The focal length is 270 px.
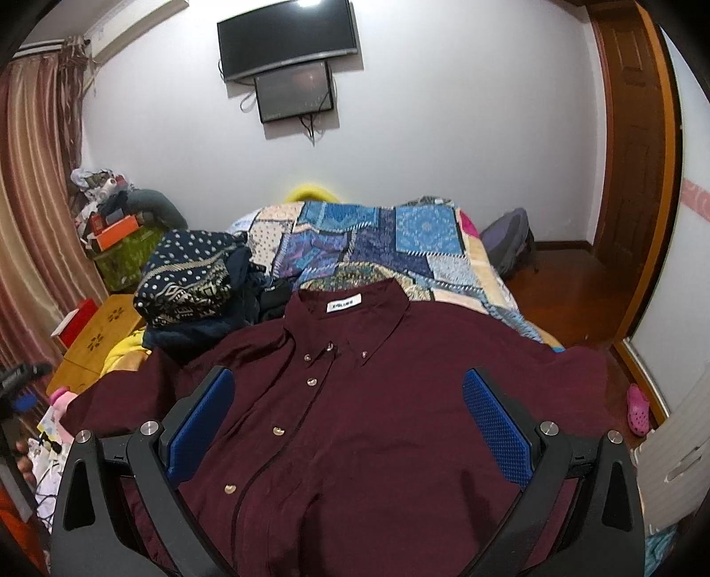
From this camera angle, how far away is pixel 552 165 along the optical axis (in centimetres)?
128.8

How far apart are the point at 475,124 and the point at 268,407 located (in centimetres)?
167.0

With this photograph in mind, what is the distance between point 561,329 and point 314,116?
1676 millimetres

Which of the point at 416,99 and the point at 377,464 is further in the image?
the point at 416,99

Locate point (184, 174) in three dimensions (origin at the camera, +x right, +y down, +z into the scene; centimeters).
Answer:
(-102.2, -76.2, 138.6)

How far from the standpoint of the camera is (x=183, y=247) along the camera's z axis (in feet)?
1.535

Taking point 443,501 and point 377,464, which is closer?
point 443,501

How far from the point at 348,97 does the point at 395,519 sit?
1.592 m

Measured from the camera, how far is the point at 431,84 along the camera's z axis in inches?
43.73

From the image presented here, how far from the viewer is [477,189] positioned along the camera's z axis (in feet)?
4.756

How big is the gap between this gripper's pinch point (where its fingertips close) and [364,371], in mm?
212

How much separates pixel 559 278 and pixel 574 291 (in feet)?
0.485

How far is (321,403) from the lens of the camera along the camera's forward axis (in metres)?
0.299

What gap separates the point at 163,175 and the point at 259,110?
79.6cm

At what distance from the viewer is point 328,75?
1052 millimetres

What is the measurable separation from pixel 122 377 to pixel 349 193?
1421mm

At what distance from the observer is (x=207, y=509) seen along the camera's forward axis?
0.158 meters

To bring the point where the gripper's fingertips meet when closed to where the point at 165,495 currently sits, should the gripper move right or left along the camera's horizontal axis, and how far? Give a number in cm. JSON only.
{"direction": "left", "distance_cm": 4.4}

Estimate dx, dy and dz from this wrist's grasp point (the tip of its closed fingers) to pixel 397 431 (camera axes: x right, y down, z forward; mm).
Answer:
(43, 81, 82)

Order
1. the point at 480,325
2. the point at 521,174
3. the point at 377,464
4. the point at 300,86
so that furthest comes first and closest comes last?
1. the point at 521,174
2. the point at 300,86
3. the point at 480,325
4. the point at 377,464

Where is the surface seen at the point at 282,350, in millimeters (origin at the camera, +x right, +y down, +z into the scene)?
(-94, 83, 396)

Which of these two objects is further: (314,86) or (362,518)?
(314,86)

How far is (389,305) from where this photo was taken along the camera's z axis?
392 millimetres

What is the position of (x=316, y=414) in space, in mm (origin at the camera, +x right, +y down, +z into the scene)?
(-33, 134, 283)

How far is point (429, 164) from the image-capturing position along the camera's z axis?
138.5 centimetres

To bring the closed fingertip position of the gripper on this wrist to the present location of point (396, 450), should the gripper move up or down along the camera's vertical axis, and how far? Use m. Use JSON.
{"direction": "down", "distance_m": 0.090}

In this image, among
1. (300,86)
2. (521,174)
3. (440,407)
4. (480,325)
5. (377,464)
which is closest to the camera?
(377,464)
